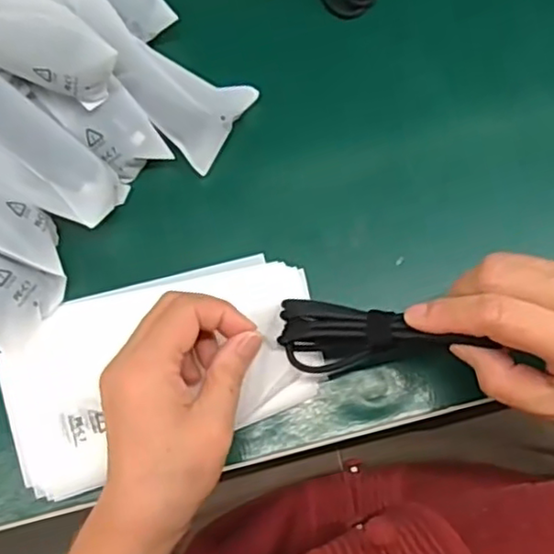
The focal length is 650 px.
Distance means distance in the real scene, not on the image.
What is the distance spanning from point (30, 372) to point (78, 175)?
0.388 feet

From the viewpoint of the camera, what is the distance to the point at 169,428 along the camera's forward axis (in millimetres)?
297

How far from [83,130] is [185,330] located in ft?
0.52

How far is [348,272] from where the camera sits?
39.6 cm

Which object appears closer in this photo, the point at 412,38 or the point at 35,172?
the point at 35,172

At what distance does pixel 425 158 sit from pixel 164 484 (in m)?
0.26

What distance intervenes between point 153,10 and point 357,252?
0.20 meters

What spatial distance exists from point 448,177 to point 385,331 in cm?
14.3

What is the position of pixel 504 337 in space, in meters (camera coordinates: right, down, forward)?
(0.099, 0.027, 0.282)

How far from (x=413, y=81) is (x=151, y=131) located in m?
0.18

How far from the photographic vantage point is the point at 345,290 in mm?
391

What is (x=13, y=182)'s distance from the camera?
384 millimetres

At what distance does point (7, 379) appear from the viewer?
0.36 m

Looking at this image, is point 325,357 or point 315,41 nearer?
point 325,357

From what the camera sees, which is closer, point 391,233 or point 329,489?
point 329,489

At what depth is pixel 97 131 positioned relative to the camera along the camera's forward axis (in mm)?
398

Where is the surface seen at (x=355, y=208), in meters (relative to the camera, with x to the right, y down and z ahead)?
(0.050, -0.043, 0.418)

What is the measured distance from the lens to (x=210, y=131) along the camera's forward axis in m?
0.40

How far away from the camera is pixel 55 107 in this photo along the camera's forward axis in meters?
0.40

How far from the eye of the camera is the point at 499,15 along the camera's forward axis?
0.44m

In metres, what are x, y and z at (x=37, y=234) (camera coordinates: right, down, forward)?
(-0.139, -0.024, 0.379)
